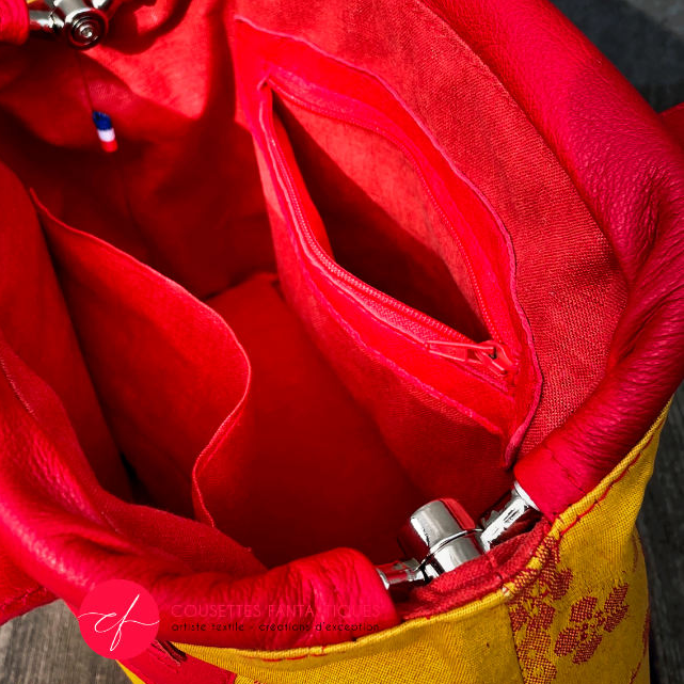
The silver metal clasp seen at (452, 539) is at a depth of 12.1 inches.
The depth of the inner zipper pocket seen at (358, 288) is 15.0 inches.
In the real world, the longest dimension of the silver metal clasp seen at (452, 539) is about 1.9 inches.
